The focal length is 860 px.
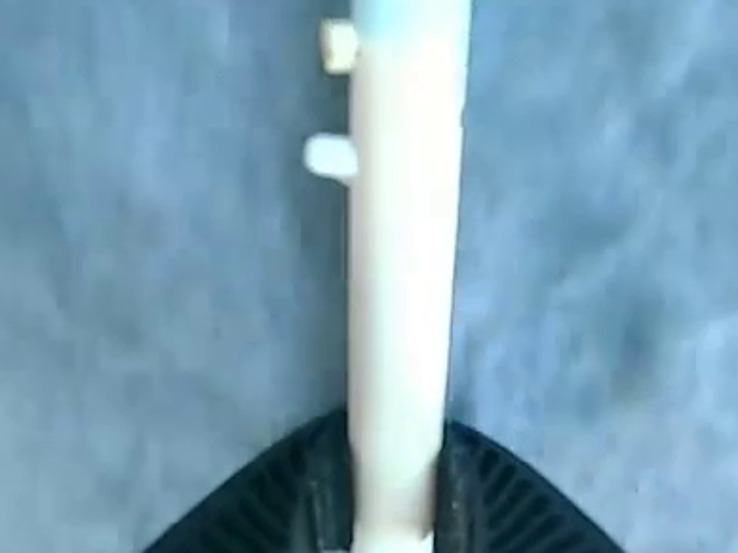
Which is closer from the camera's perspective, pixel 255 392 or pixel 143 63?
pixel 143 63

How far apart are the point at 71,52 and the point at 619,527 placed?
9.4 centimetres

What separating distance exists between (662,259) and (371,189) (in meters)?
0.037

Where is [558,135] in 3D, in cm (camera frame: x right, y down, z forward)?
(2.1, -1.6, 9.5)

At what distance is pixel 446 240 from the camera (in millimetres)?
97

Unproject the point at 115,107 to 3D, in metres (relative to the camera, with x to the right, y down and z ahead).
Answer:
(-0.028, -0.019, 0.100)

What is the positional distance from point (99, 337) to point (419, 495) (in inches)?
1.83

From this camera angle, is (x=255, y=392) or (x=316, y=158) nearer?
(x=316, y=158)

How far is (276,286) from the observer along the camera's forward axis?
0.109m

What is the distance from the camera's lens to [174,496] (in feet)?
0.423

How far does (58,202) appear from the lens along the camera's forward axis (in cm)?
10.6

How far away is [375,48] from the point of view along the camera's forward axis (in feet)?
0.273

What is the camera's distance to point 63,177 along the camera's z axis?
10.4 cm

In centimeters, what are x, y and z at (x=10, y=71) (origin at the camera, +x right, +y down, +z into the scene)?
(-3.9, -2.3, 9.9)

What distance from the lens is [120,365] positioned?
0.117m

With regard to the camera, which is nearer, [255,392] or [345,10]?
[345,10]

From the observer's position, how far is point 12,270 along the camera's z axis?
0.112 m

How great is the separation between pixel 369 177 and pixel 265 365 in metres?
0.036

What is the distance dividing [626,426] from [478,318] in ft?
0.085

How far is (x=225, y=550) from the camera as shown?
9.8cm

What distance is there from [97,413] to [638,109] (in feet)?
0.269
